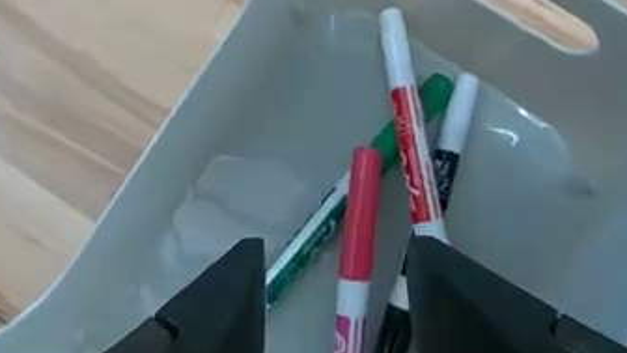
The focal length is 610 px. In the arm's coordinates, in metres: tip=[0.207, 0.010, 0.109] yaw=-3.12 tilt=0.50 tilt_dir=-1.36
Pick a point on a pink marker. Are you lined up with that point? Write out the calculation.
Pink marker: at (368, 159)
Spot straight below the gripper: (347, 249)
Gap right in the picture ~ 0.009 m
Gap up in the picture ~ 0.032 m
Picture right, in the arm's axes = (cos(yaw), sin(yaw)) = (cos(-3.12), sin(-3.12)) = (-1.000, -0.022)
Picture up, in the arm's axes = (-sin(yaw), cos(yaw)) = (0.022, -1.000)
Move = gap right * picture right + gap up * picture up = 0.009 * (-1.000, -0.022) + 0.032 * (0.022, -1.000) = (-0.008, -0.032) m
New position = tip + move = (0.207, 0.010) + (-0.008, -0.032) = (0.199, -0.022) m
Length of the move = sqrt((-0.008)**2 + (-0.032)**2) = 0.033 m
Lined up (within 0.02 m)? 0.033 >= 0.02, so no
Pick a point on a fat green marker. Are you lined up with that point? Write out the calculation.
Fat green marker: at (321, 225)
Spot straight below the gripper: (347, 249)
Gap right in the picture ~ -0.009 m
Gap up in the picture ~ 0.008 m
Picture right, in the arm's axes = (cos(yaw), sin(yaw)) = (cos(-3.12), sin(-3.12)) = (-1.000, -0.022)
Picture up, in the arm's axes = (-sin(yaw), cos(yaw)) = (0.022, -1.000)
Move = gap right * picture right + gap up * picture up = -0.009 * (-1.000, -0.022) + 0.008 * (0.022, -1.000) = (0.009, -0.008) m
New position = tip + move = (0.207, 0.010) + (0.009, -0.008) = (0.216, 0.002) m
Length of the move = sqrt(0.009**2 + (-0.008)**2) = 0.012 m
Lined up (within 0.02 m)? 0.012 < 0.02, so yes
